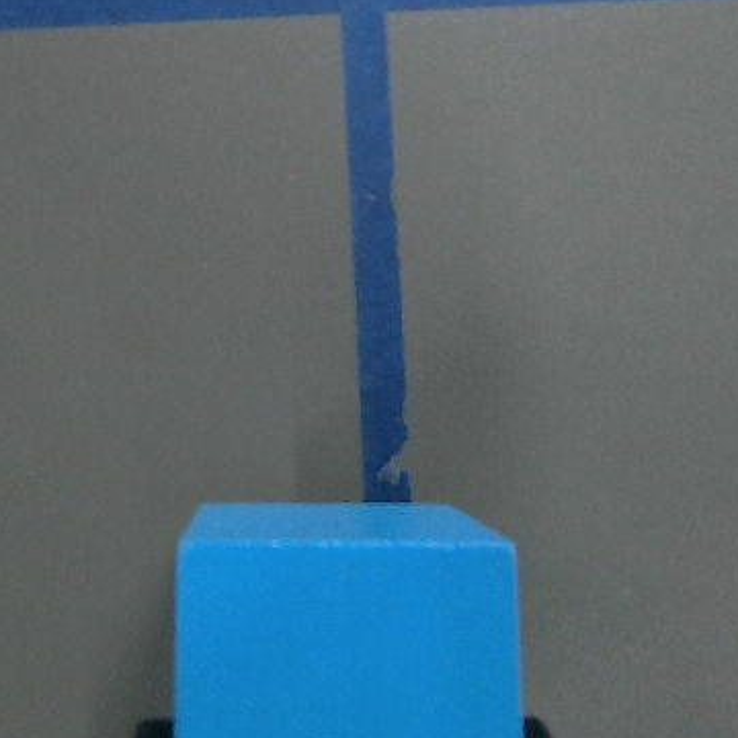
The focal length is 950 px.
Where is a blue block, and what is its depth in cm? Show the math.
Position in the image: (345, 624)
Edge pixels: (179, 625), (517, 625)
Size in the image = 517 - 179 = 338 px
Actual size ≈ 4.7 cm
Depth = focal length · actual size / size in the image = 950 · 4.7 / 338 = 13.2 cm
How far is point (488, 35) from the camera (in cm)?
20.8
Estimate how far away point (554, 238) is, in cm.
20.3
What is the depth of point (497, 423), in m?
0.200
